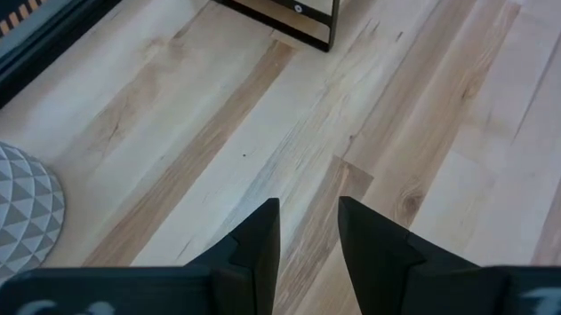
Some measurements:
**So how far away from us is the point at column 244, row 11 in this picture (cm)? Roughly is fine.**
33cm

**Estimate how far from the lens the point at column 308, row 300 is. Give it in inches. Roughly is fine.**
9in

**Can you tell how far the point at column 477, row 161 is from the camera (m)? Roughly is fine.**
0.25m

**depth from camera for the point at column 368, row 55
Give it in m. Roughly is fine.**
0.30m

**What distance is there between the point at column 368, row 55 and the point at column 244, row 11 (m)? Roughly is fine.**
0.15m

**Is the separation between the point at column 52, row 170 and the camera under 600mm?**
yes

